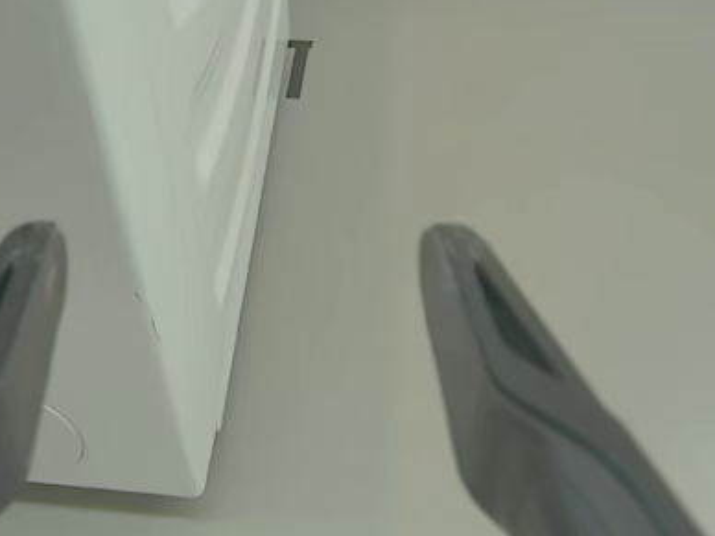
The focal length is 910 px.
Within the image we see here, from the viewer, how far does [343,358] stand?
58.0 cm

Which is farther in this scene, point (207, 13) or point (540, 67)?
point (540, 67)

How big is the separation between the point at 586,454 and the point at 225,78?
450 millimetres

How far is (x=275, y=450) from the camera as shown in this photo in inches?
20.97

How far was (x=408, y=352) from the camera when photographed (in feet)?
1.917

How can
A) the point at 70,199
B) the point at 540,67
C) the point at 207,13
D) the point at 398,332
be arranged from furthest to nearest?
the point at 540,67 > the point at 398,332 > the point at 207,13 > the point at 70,199

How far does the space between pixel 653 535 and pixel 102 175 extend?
255 mm

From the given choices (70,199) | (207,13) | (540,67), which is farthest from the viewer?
(540,67)

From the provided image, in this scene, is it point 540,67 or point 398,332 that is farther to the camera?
point 540,67

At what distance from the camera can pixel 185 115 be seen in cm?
39.9

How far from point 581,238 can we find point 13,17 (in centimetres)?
48.1

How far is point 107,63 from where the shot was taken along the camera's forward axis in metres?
0.282

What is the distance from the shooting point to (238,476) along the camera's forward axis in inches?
20.47

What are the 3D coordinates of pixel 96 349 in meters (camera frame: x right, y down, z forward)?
(-0.112, 0.035, 0.374)

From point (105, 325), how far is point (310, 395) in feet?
0.720

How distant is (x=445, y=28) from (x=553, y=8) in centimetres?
10.2

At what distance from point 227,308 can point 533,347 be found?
446 mm

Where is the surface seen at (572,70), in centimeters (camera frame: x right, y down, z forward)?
(17.7, -16.7, 79.1)

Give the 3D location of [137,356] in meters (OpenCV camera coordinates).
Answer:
(-0.095, 0.038, 0.379)

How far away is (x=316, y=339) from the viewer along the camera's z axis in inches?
23.24

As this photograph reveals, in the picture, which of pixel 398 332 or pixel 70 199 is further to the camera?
pixel 398 332

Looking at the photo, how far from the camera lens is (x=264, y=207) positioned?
679 mm

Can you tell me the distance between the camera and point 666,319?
604 millimetres
